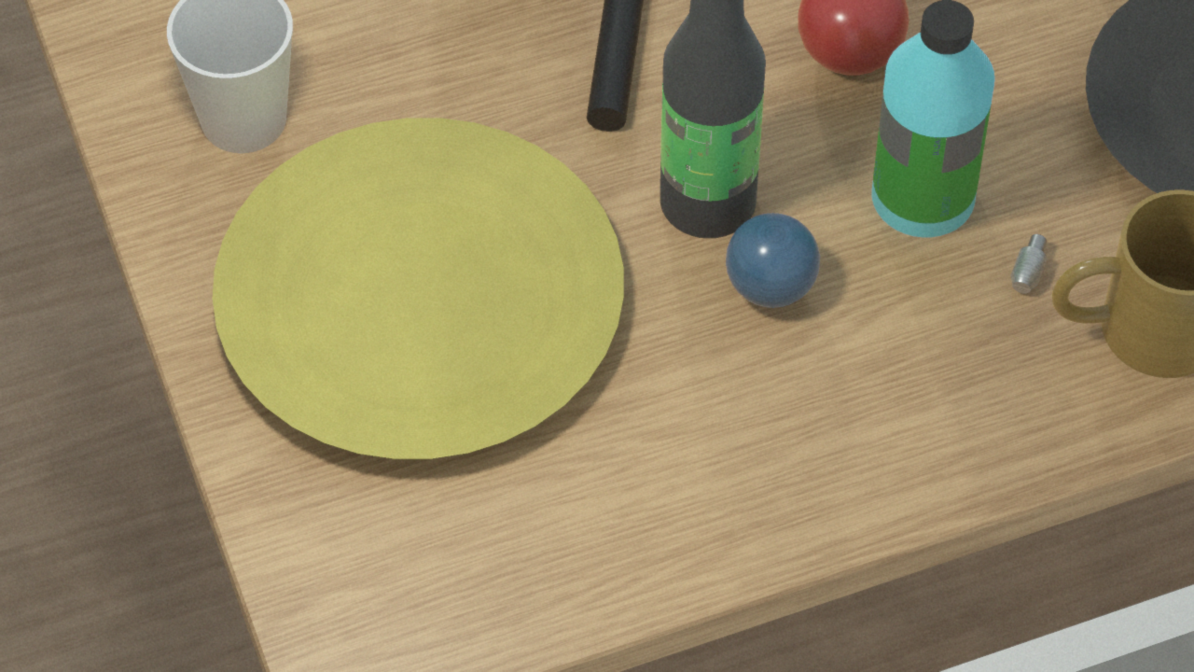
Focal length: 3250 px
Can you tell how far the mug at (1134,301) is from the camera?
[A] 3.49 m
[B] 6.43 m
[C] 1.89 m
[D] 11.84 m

[C]

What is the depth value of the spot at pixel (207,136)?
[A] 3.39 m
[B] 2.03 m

[B]

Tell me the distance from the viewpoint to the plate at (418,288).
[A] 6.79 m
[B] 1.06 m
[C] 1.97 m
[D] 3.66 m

[C]

